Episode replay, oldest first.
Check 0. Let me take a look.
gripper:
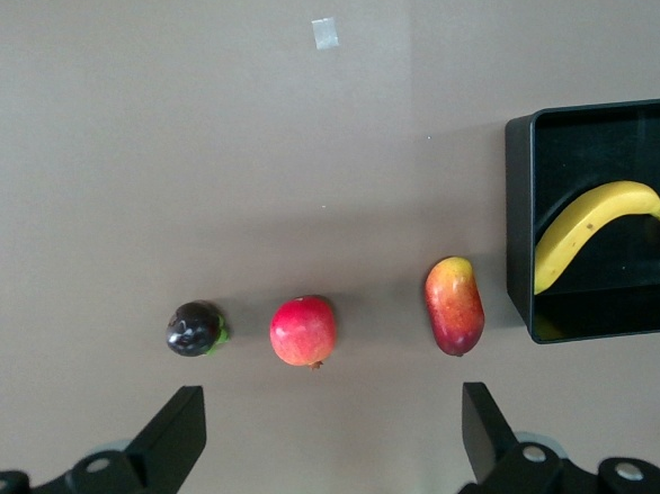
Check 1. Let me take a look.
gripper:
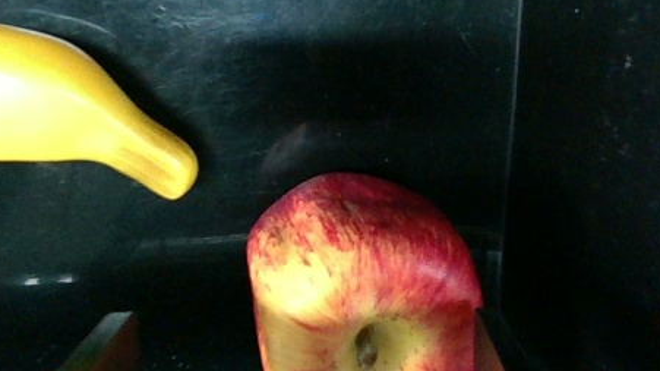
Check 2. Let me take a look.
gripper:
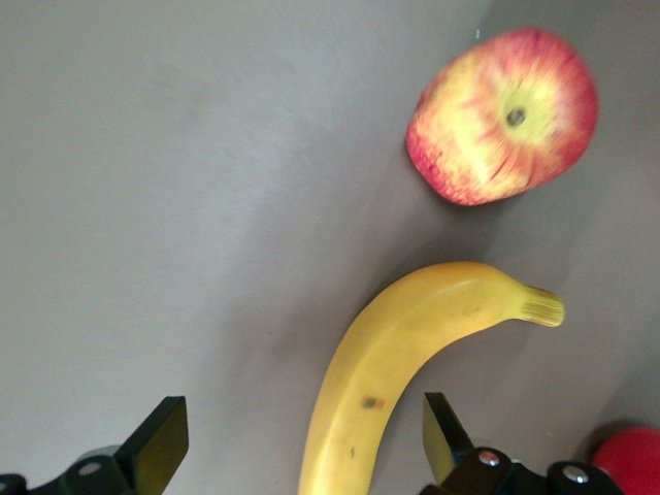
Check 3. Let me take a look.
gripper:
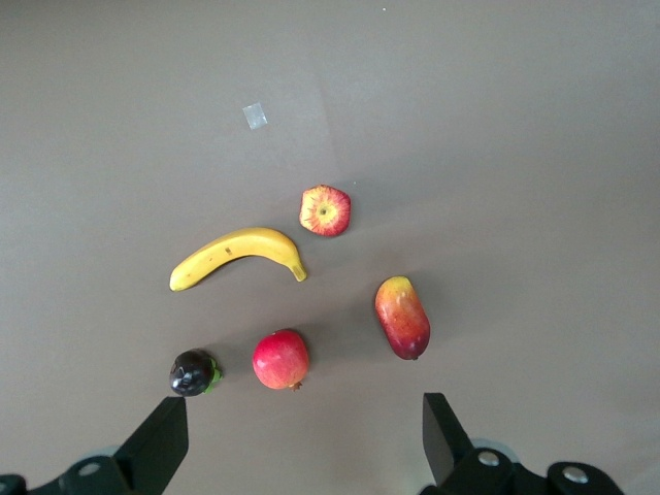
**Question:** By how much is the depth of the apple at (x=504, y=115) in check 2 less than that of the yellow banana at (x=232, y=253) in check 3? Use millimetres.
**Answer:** 381 mm

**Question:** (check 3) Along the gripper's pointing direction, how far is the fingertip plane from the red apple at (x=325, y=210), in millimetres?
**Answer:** approximately 344 mm

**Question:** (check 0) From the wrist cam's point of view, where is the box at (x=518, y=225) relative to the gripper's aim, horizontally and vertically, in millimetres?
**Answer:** 180 mm right, 38 mm up

